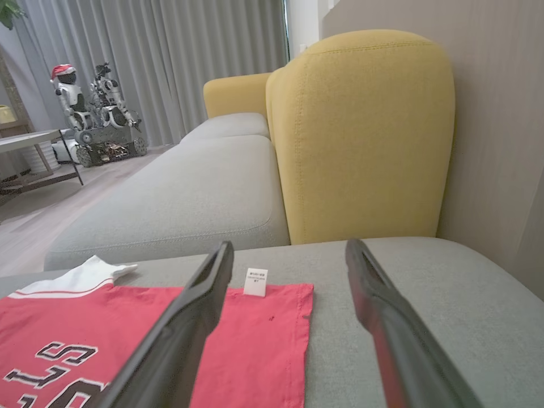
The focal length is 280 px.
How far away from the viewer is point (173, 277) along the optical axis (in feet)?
1.311

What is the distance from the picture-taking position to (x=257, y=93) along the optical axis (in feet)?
8.690

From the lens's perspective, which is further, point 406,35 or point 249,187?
point 249,187

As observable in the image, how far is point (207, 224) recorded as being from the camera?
0.625 meters

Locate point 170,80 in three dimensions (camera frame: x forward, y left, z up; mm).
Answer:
(3431, 1177, 1440)

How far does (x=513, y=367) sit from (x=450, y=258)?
0.617ft

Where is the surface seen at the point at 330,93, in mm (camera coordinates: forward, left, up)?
(456, -93, 175)

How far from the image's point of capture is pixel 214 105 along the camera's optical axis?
277.5 cm

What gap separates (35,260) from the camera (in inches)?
50.72

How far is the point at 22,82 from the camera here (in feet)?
10.164

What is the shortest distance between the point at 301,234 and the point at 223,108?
2.449 meters

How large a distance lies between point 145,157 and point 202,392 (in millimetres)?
3218

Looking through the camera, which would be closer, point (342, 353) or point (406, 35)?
point (342, 353)

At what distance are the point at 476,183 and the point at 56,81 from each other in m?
3.981

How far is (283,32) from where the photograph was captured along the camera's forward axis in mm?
3277

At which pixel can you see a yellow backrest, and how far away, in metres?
(365, 136), 0.471 metres

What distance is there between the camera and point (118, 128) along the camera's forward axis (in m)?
3.137

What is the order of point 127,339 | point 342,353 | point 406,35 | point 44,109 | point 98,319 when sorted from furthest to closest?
point 44,109
point 406,35
point 98,319
point 127,339
point 342,353
